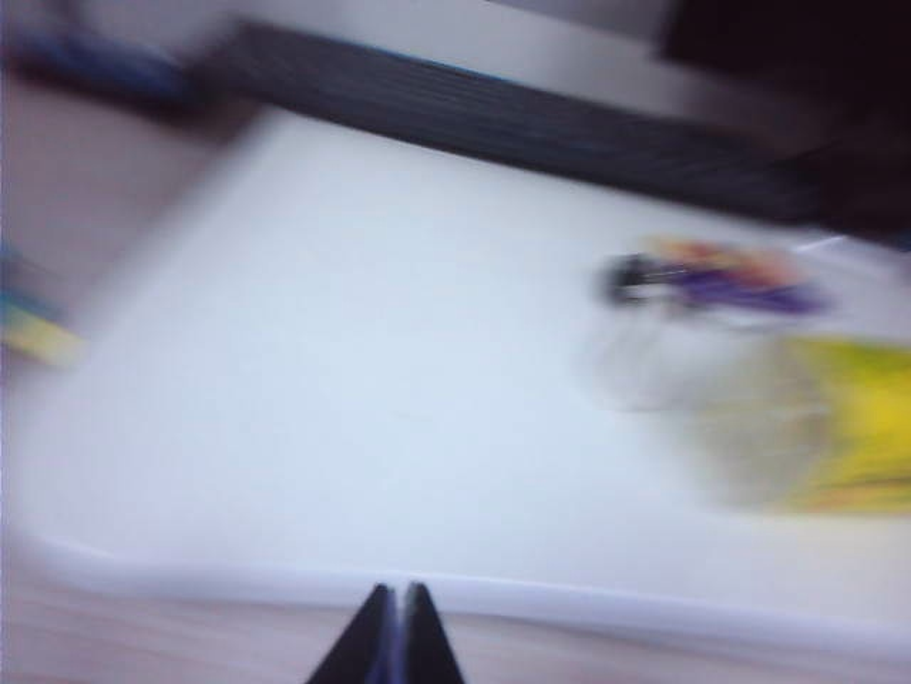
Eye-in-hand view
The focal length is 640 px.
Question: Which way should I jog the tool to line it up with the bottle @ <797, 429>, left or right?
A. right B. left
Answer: A

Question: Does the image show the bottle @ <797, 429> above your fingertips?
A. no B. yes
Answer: B

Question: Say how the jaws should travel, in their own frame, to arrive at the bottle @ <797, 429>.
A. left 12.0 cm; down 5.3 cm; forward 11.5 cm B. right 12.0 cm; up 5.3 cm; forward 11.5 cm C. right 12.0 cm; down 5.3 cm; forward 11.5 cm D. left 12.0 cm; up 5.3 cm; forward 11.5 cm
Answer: C

